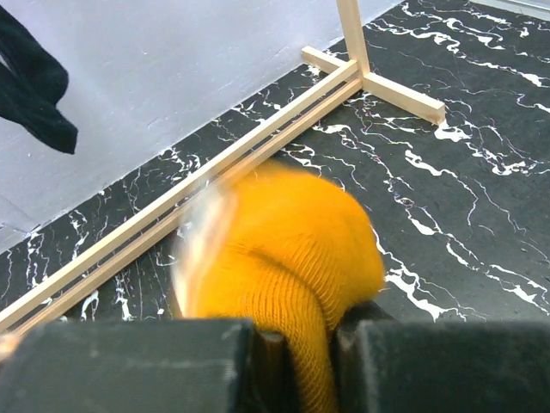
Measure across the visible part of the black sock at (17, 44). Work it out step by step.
Real span ≈ 3.6 cm
Opposite edges: (4, 58), (29, 33)
Apparent span = sqrt((29 - 4)^2 + (58 - 33)^2) = 35 px
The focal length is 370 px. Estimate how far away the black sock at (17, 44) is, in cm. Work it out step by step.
Distance = focal length * real span / apparent span = 370 * 3.6 / 35 = 38.1 cm
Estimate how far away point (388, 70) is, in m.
0.52
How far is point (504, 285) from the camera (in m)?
0.30
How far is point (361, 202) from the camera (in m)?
0.39
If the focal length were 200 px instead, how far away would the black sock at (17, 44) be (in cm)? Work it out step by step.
Distance = focal length * real span / apparent span = 200 * 3.6 / 35 = 20.6 cm
